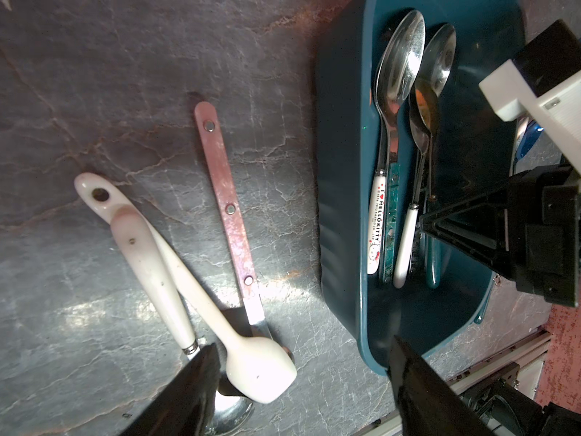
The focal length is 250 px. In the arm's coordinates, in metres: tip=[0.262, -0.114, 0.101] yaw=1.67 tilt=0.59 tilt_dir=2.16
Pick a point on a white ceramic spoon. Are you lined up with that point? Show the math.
White ceramic spoon: pixel (261, 370)
Where the gripper would land: (246, 277)
Gap right in the image ≈ 0.002 m
Gap up in the image ≈ -0.057 m
Image right, in the arm's axes = (cos(yaw), sin(yaw)) = (cos(1.67), sin(1.67)) = (-0.099, 0.995)
Image up, in the arm's axes = (-sin(yaw), cos(yaw)) = (-0.995, -0.099)
Move = gap right × image right + gap up × image up = 0.002 × (-0.099, 0.995) + (-0.057) × (-0.995, -0.099) = (0.057, 0.008) m
Goal = tip + move = (0.262, -0.114) + (0.057, 0.008) = (0.319, -0.106) m
Length of the move = √(0.057² + 0.008²) = 0.058 m
Lined up (within 0.02 m)? 0.058 ≥ 0.02, so no
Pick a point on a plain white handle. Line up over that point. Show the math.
Plain white handle: pixel (411, 217)
Where the gripper would land: (246, 277)
Gap right in the image ≈ 0.157 m
Gap up in the image ≈ 0.022 m
Image right, in the arm's axes = (cos(yaw), sin(yaw)) = (cos(1.67), sin(1.67)) = (-0.099, 0.995)
Image up, in the arm's axes = (-sin(yaw), cos(yaw)) = (-0.995, -0.099)
Move = gap right × image right + gap up × image up = 0.157 × (-0.099, 0.995) + 0.022 × (-0.995, -0.099) = (-0.037, 0.154) m
Goal = tip + move = (0.262, -0.114) + (-0.037, 0.154) = (0.225, 0.040) m
Length of the move = √((-0.037)² + 0.154²) = 0.158 m
Lined up already (within 0.02 m)? 0.158 ≥ 0.02, so no
